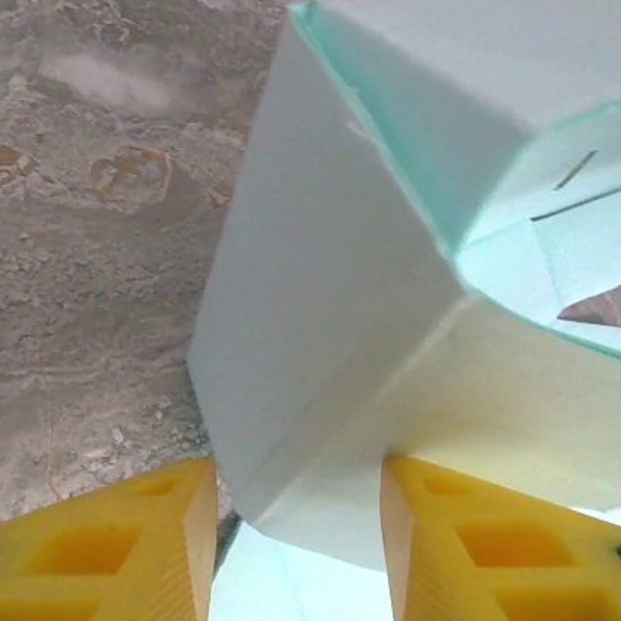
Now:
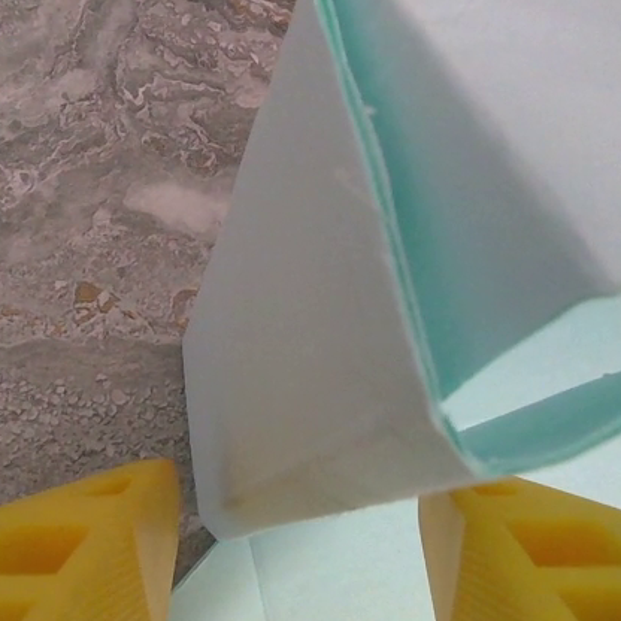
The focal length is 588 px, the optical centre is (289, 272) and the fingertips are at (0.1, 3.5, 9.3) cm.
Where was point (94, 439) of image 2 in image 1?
[21, 291]
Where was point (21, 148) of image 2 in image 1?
out of view
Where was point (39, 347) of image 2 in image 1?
out of view
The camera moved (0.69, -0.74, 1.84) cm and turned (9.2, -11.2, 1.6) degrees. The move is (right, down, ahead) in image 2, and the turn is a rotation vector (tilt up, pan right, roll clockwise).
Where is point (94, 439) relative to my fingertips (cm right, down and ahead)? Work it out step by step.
In image 1: (21, 291)
Lens distortion: small
Corrected for the turn = (21, 291) rotated by (-9.2, 11.2, -1.6) degrees = (148, 388)
Parallax in x = 148 - 94 = 54 px
Pixels from centre = 148 - 289 = -141 px
Depth = (focal length · move right - pixels from centre · move ahead) / parallax = (588 · 0.69 - (-141) · 1.84) / 54 = (405.72 - (-259.44)) / 54 = 665.16 / 54 = 12.3 cm
Right of the camera = (x - centre x) · depth / focal length = (94 - 289) · 12.3 / 588 = -4.1 cm
Down from the camera = (y - centre y) · depth / focal length = (439 - 272) · 12.3 / 588 = 3.5 cm
Offset = (right, down, depth) - fingertips = (-4.1, 3.5, 12.3) - (0.1, 3.5, 9.3) = (-4.2, 0.0, 3.0) cm
Between the fingers? no
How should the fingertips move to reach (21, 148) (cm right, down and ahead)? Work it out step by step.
In image 1: out of view, so can't triangulate
Depth by eye ≈ 13.9 cm
Right of the camera = (x - centre x) · depth / focal length = (21 - 289) · 13.9 / 588 = -6.3 cm
Down from the camera = (y - centre y) · depth / focal length = (148 - 272) · 13.9 / 588 = -2.9 cm
Offset = (right, down, depth) - fingertips = (-6.3, -2.9, 13.9) - (0.1, 3.5, 9.3) = (-6.4, -6.4, 4.6) cm
Between the fingers? no
